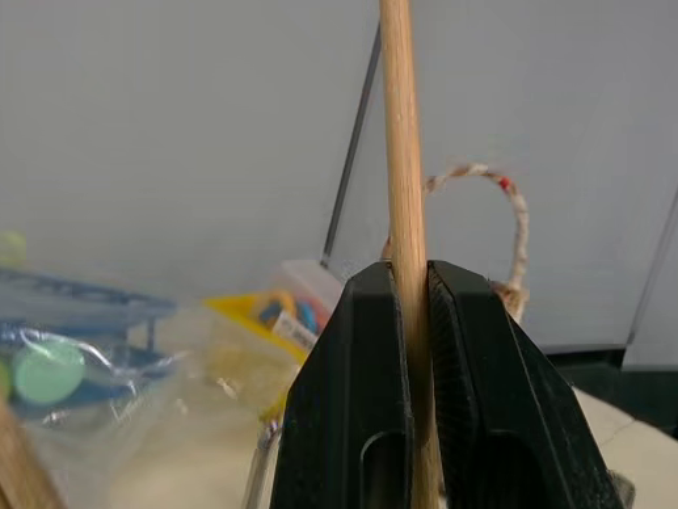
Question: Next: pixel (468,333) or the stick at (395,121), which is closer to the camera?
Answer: It's pixel (468,333).

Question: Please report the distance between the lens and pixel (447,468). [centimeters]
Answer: Roughly 6.9 centimeters.

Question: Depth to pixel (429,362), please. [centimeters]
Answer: The camera is 8.6 centimeters from pixel (429,362).

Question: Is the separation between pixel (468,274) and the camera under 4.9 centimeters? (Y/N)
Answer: N.

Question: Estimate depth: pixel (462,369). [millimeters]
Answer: The camera is 66 millimeters from pixel (462,369).

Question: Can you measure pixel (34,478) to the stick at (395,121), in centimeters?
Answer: It comes to 8.4 centimeters.

